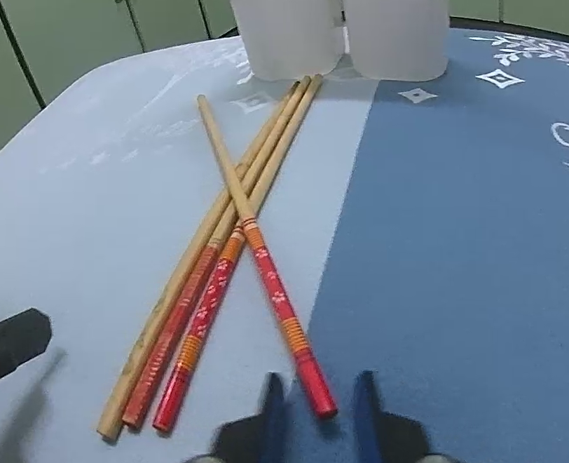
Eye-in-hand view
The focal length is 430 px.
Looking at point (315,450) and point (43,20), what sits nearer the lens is point (315,450).
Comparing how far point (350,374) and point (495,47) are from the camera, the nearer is point (350,374).
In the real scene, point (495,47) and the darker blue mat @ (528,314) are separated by 25.1 cm, point to point.
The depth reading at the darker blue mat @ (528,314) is 12.5 cm.
